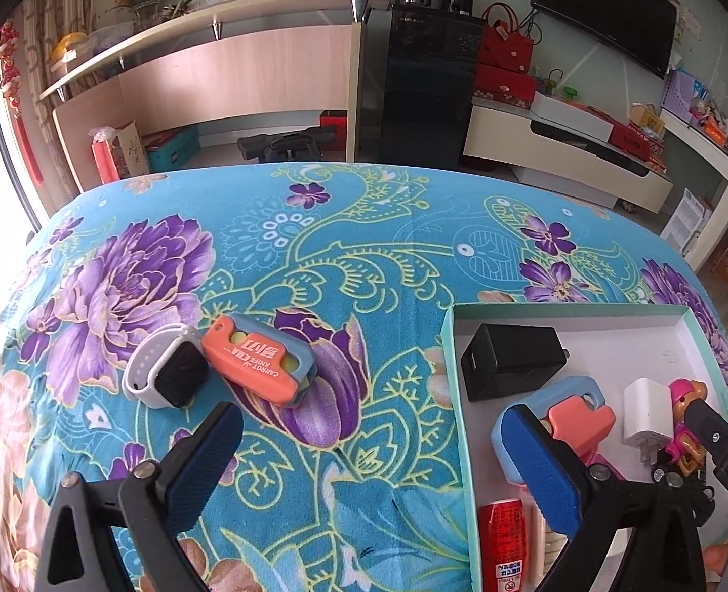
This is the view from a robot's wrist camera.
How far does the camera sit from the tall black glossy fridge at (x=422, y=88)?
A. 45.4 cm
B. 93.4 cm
B

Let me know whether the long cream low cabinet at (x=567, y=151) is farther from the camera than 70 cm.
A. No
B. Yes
B

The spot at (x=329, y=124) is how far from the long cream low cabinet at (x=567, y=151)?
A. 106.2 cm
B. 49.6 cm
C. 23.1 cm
A

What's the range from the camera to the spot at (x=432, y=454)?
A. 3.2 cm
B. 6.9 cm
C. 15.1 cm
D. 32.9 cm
C

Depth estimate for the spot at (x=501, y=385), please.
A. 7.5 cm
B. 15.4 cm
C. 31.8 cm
B

